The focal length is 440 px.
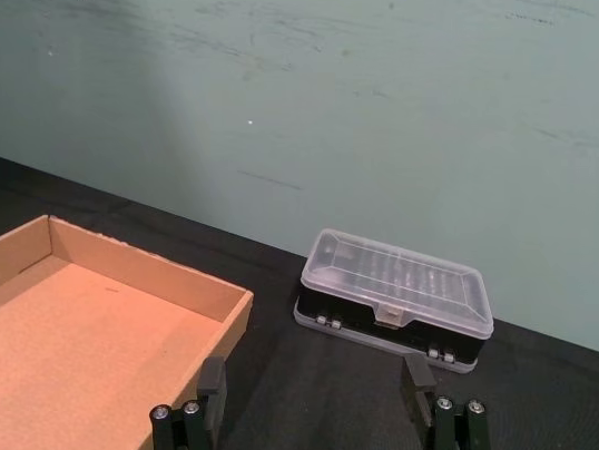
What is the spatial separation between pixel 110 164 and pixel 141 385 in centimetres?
64.0

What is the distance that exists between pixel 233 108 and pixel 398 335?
1.575ft

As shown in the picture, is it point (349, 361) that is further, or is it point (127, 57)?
point (127, 57)

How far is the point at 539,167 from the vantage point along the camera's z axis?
606mm

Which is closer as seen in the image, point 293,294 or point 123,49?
point 293,294

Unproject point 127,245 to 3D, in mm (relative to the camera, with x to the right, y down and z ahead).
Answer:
(-143, 17, 358)

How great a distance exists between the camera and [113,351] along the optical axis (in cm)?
30.7

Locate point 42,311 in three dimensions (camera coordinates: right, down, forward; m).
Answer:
(-0.196, 0.066, 0.327)

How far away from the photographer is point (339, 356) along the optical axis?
35.1cm

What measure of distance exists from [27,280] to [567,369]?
18.32 inches

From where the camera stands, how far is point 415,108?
0.62m

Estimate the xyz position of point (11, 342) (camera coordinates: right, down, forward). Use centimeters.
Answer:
(-20.0, 8.2, 29.6)

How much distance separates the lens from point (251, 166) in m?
0.74

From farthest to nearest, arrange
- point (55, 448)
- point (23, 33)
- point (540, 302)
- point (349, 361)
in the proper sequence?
point (23, 33), point (540, 302), point (349, 361), point (55, 448)

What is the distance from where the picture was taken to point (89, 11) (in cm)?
70.6

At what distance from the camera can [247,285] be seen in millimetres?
406

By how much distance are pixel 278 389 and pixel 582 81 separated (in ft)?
1.72

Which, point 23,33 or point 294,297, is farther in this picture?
point 23,33

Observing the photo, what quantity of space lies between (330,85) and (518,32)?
0.25m

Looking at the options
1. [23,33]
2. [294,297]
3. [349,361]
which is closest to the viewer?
[349,361]

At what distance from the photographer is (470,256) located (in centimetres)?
69.2

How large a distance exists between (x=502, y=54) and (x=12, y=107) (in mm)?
880

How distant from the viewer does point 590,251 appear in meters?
0.63
